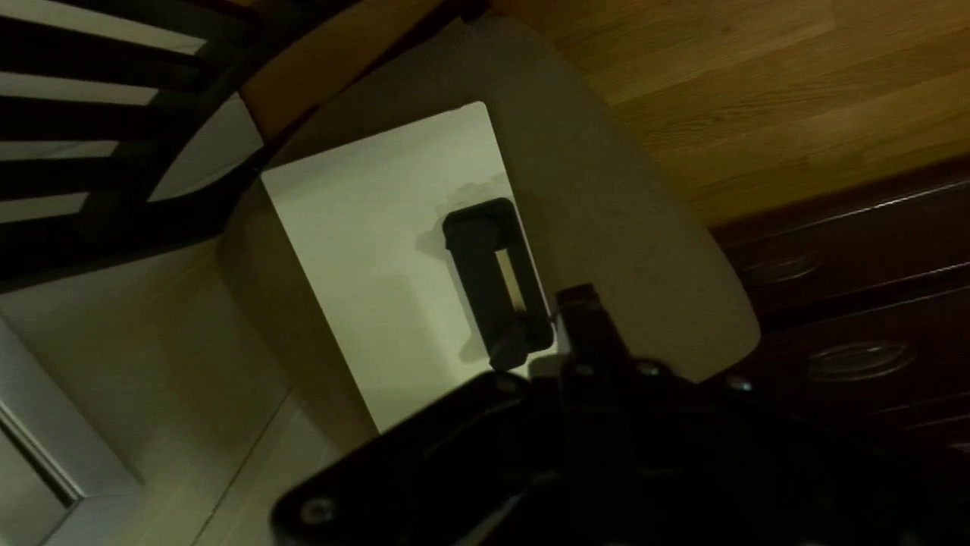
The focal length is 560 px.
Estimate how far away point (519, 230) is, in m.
0.445
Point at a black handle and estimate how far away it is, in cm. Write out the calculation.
Location: (483, 232)
Opposite edges: (474, 206), (524, 363)
Size in the image = sqrt((524 - 474)^2 + (363 - 206)^2) = 165 px
Real size: about 13.3 cm
Depth = focal length * real size / size in the image = 560 * 13.3 / 165 = 45.1 cm
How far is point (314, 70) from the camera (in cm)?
85.6
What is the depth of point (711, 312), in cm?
48.2
